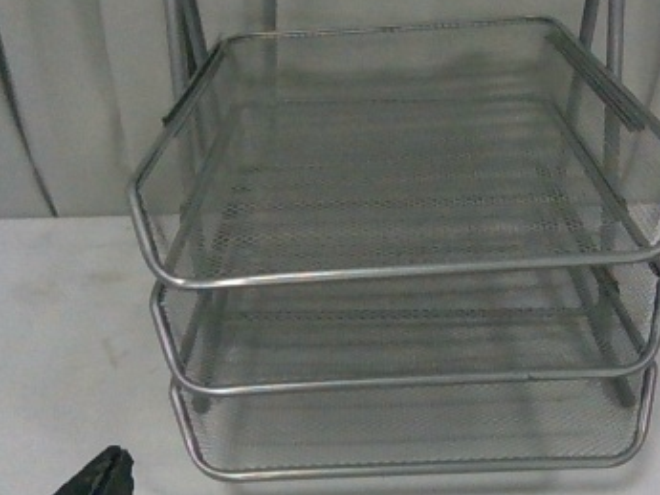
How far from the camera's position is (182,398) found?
1.287 ft

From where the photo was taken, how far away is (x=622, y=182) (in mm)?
412

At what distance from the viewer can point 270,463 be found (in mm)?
460

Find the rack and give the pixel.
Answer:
(410, 234)

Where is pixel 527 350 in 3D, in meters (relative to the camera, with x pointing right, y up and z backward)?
(0.142, -0.074, -0.541)

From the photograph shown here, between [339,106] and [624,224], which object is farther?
[339,106]

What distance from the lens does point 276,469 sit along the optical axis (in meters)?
0.418

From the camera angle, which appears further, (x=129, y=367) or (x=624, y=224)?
(x=129, y=367)

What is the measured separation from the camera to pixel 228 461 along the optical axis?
1.521ft

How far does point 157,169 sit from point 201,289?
0.251 feet

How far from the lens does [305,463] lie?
45.9cm

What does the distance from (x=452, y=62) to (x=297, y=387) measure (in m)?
0.390

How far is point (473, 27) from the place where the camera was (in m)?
0.647

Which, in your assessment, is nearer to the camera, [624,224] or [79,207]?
[624,224]

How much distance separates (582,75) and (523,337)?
18.9 centimetres

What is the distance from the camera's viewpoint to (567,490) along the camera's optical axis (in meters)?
0.434

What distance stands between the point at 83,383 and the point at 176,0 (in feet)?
0.936

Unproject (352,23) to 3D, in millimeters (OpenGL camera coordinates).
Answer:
(20, 187, -646)
